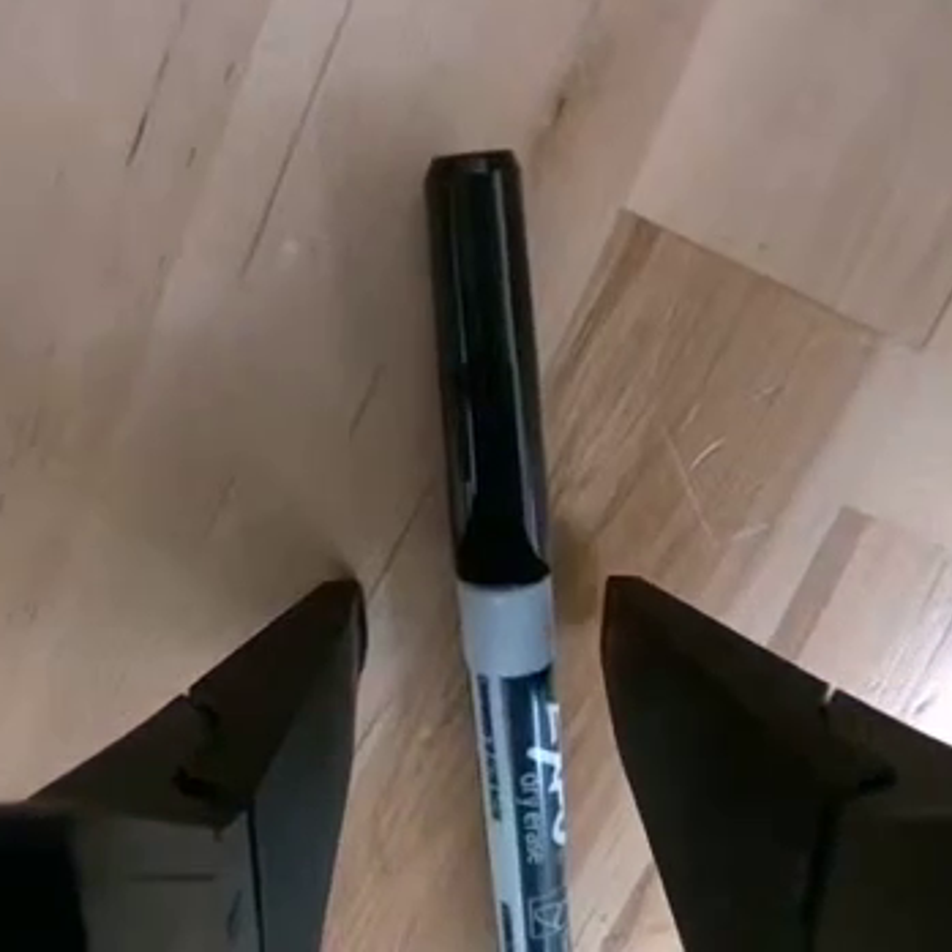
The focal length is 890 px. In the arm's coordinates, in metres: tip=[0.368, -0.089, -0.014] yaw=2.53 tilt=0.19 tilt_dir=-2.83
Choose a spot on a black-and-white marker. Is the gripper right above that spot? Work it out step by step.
Black-and-white marker: pixel (495, 555)
Spot straight below the gripper: (490, 611)
Error right in the image ≈ -0.002 m
Error up in the image ≈ 0.011 m
Image right, in the arm's axes = (cos(yaw), sin(yaw)) = (cos(2.53), sin(2.53)) = (-0.819, 0.574)
Image up, in the arm's axes = (-sin(yaw), cos(yaw)) = (-0.574, -0.819)
Move = error right · image right + error up · image up = -0.002 · (-0.819, 0.574) + 0.011 · (-0.574, -0.819) = (-0.005, -0.010) m
Goal = tip + move = (0.368, -0.089) + (-0.005, -0.010) = (0.363, -0.099) m
Length of the move = √((-0.005)² + (-0.010)²) = 0.011 m
Lined up (within 0.02 m)? 0.011 < 0.02, so yes
